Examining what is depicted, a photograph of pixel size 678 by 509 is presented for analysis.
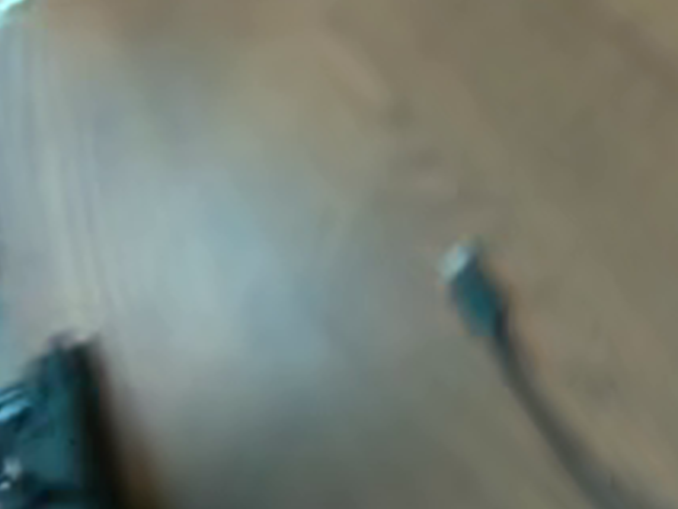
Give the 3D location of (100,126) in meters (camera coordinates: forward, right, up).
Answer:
(0.665, -0.144, 0.081)

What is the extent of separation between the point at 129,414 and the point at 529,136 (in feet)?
0.770

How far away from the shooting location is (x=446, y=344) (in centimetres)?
39.1

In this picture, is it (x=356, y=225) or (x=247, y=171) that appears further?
(x=247, y=171)

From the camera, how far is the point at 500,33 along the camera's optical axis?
440 millimetres

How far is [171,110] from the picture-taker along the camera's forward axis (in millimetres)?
612

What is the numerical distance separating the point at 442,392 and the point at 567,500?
70 millimetres

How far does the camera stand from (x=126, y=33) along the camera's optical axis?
699 millimetres

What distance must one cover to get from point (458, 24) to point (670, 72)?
0.406ft

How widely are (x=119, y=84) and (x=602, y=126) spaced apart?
380mm

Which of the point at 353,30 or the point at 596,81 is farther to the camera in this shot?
the point at 353,30

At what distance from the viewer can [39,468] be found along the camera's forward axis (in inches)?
19.41

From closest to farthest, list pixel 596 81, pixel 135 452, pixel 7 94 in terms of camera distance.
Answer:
pixel 596 81 → pixel 135 452 → pixel 7 94

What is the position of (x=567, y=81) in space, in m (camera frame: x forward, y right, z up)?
(0.400, 0.091, 0.068)

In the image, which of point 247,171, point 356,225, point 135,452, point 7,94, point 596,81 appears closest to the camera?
point 596,81

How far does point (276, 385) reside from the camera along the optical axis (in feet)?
1.470

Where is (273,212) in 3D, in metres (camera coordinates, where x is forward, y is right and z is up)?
(0.501, -0.029, 0.021)

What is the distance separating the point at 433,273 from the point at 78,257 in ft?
0.890

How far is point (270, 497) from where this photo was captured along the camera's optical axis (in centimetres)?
42.4

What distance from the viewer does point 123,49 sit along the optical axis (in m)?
0.693

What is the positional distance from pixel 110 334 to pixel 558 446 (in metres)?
0.284

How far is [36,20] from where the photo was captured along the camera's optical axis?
0.818m

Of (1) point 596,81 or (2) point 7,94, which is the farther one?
(2) point 7,94
